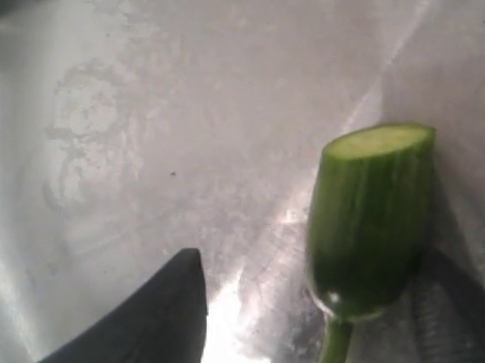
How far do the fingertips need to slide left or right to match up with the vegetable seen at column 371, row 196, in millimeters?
Something like 12 mm to the right.
